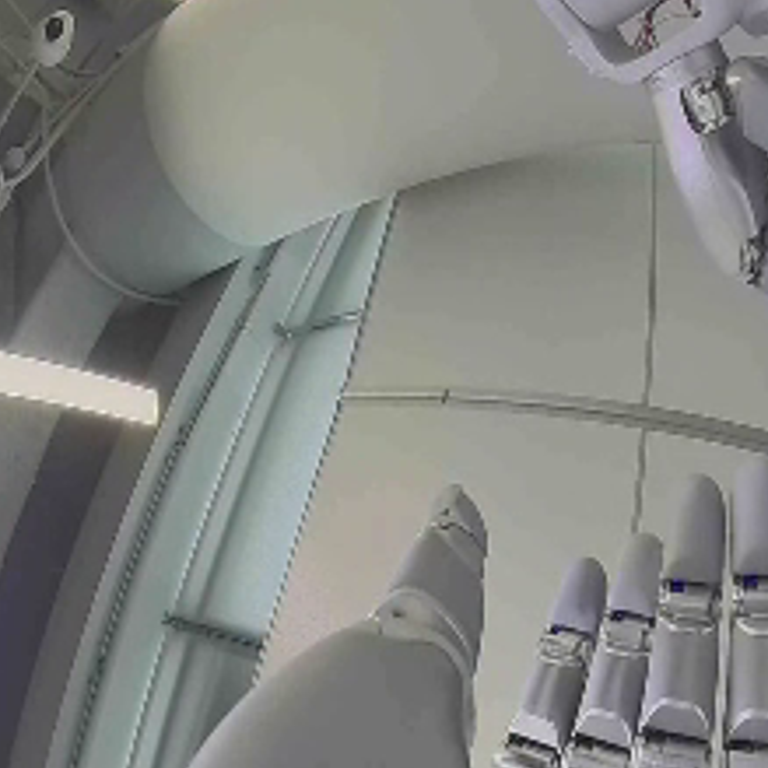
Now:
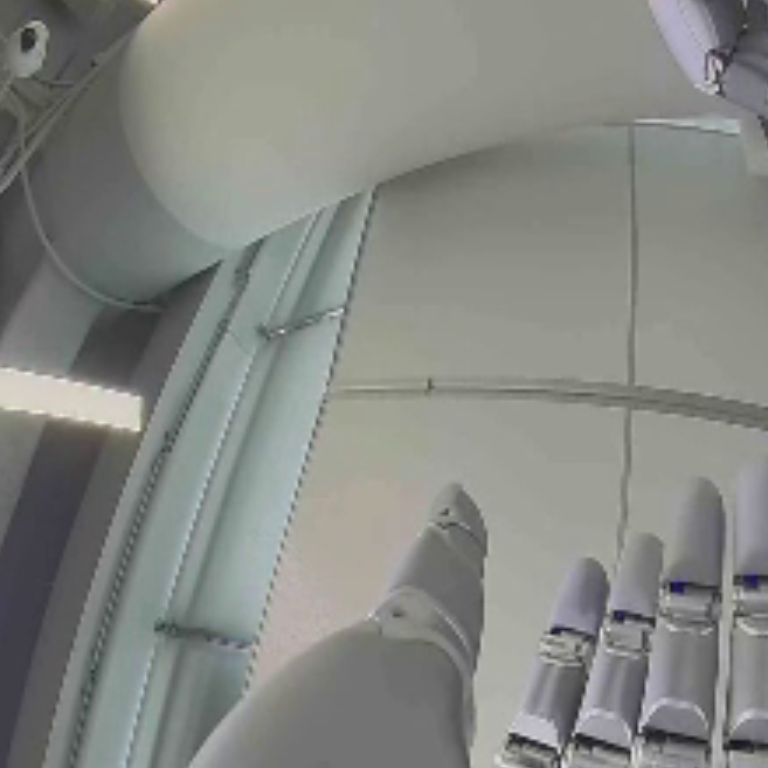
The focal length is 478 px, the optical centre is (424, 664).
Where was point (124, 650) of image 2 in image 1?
[132, 642]
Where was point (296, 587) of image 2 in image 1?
[307, 589]
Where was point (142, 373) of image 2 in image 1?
[158, 367]
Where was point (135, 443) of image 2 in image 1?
[149, 437]
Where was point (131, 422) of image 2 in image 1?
[146, 416]
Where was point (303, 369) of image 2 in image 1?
[319, 371]
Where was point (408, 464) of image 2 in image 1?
[423, 473]
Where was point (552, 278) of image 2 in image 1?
[571, 294]
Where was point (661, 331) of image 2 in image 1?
[677, 352]
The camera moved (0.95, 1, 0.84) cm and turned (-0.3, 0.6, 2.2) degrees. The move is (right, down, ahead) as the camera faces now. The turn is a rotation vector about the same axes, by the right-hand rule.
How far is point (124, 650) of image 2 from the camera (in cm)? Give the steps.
In image 1: (132, 642)
Lens distortion: too large to triangulate
Depth by eye: about 171.3 cm
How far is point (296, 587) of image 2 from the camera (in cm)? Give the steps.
In image 1: (307, 589)
Lens distortion: too large to triangulate
Depth by eye: about 123.8 cm
